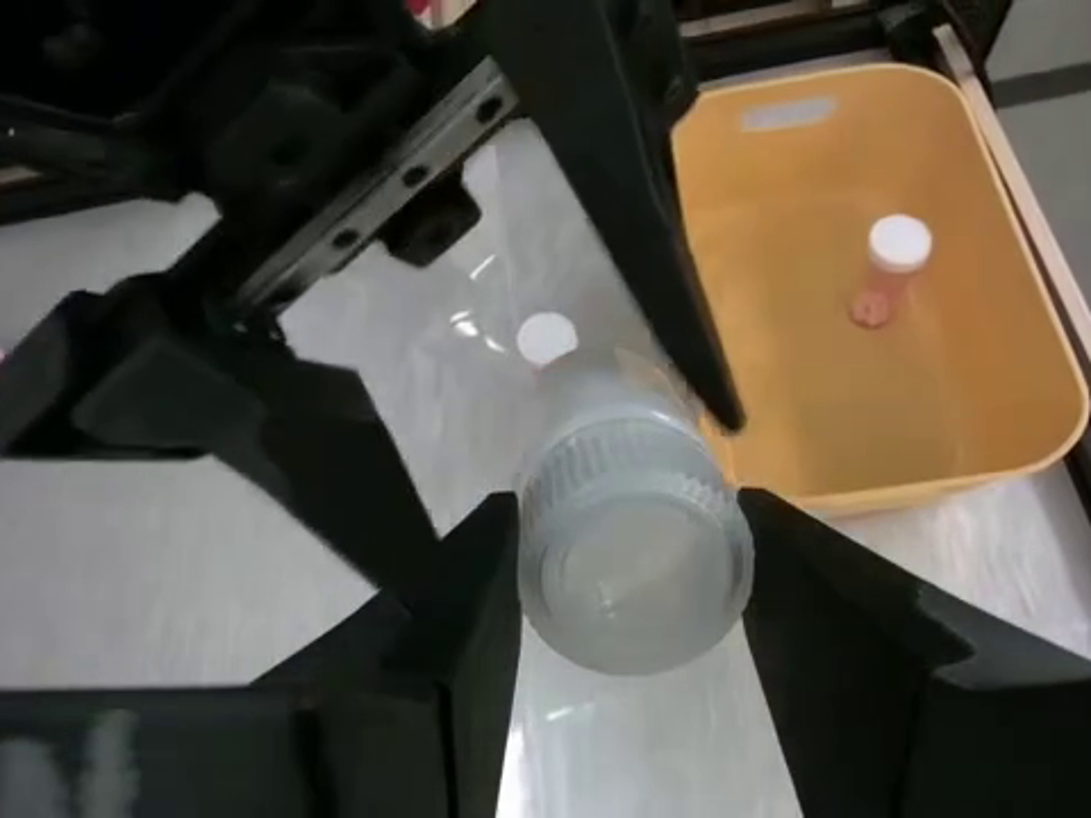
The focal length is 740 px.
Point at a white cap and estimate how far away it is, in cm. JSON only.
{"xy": [898, 235], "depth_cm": 32.3}
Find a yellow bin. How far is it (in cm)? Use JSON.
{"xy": [923, 407], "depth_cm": 35.6}
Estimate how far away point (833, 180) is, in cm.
38.9
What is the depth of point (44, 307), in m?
0.460
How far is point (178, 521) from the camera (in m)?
0.390
